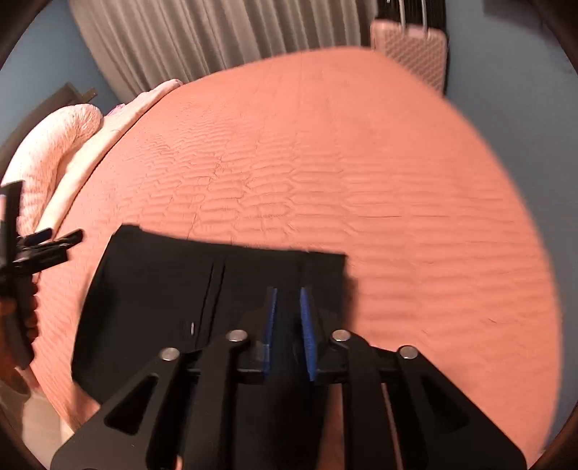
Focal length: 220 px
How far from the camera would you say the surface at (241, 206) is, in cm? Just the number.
23.6
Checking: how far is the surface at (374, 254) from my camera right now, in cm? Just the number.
18.3
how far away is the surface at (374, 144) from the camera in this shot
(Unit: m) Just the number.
0.255
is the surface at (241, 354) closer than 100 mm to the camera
Yes
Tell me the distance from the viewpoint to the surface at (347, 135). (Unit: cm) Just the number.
27.3
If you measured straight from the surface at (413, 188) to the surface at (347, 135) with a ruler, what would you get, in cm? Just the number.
12.0
